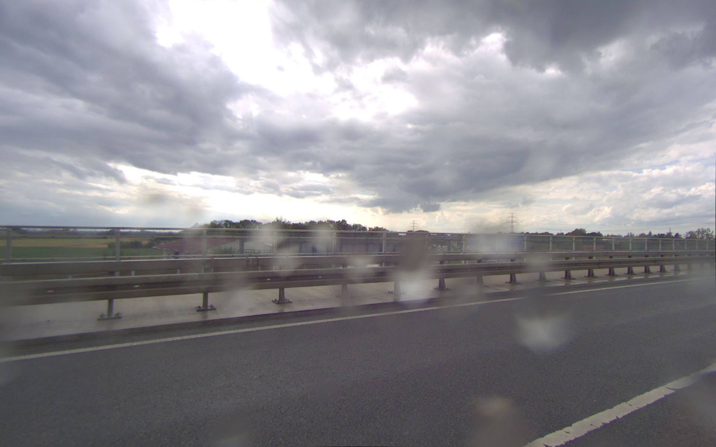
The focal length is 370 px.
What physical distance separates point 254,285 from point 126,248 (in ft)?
13.5

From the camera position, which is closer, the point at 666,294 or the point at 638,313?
the point at 638,313

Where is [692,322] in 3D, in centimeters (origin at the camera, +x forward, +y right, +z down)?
(620, 560, 156)

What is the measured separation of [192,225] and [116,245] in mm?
1628

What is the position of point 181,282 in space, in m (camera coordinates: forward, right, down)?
(5.78, -2.82, 0.85)

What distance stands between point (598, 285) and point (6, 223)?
13.8 meters

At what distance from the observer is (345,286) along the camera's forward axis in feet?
27.0

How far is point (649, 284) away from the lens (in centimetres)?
1058

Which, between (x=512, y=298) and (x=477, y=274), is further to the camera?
(x=477, y=274)

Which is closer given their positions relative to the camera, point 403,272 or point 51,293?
point 51,293

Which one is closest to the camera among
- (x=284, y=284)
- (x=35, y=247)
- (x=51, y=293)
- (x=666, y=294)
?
(x=51, y=293)

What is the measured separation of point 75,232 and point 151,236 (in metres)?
1.43

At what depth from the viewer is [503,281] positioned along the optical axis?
959cm

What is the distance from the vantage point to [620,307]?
725 centimetres

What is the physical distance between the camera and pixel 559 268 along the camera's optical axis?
13288 millimetres

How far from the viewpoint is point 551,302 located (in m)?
7.38

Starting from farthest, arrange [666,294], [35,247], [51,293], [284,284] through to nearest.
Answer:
1. [666,294]
2. [35,247]
3. [284,284]
4. [51,293]

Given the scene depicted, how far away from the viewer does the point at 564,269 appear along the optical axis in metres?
11.6

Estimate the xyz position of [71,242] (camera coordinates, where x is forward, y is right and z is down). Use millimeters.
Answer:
(7742, -6105, 336)

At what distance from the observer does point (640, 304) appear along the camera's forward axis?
24.9 ft

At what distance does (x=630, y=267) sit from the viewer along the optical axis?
1478 centimetres

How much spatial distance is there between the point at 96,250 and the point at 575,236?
61.1ft

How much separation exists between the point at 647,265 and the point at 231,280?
1677 cm
